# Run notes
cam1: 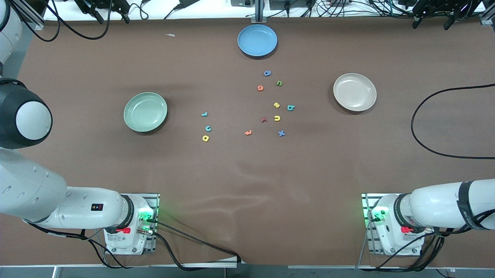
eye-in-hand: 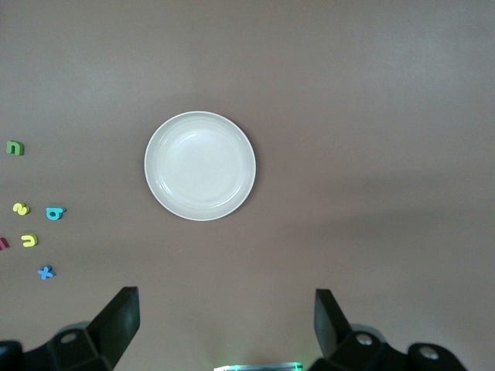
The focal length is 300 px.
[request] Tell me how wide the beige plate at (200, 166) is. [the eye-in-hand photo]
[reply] 20 centimetres
